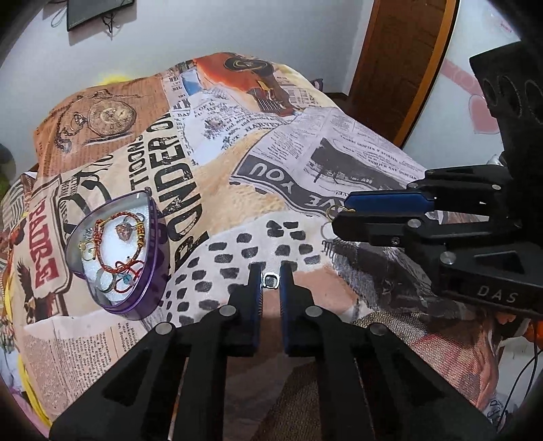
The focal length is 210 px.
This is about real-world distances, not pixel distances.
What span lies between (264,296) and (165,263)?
85 mm

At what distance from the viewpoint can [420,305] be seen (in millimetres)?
104

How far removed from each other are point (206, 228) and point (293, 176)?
0.089 m

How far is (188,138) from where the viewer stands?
0.769ft

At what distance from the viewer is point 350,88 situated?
1.770 meters

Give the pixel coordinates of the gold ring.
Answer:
(334,210)

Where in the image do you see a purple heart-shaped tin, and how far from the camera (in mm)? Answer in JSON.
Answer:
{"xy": [154, 258], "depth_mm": 129}

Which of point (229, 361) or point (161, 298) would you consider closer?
point (229, 361)

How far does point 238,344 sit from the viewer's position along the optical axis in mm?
66

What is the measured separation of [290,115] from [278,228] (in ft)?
0.797

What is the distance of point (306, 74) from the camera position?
1502 mm

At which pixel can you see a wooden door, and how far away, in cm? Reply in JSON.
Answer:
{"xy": [400, 61], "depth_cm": 113.2}

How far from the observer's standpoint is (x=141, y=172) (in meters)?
0.197

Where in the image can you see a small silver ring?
(270, 281)

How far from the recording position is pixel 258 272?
0.360 ft

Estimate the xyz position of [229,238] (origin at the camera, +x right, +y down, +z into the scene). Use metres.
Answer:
(-0.027, 0.013, 0.133)

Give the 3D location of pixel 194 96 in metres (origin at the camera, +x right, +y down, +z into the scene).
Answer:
(-0.143, -0.224, 0.317)

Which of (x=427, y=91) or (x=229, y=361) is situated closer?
(x=229, y=361)

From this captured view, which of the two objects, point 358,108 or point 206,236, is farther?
point 358,108

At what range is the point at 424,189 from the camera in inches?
4.18

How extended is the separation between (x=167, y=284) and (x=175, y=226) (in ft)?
0.182
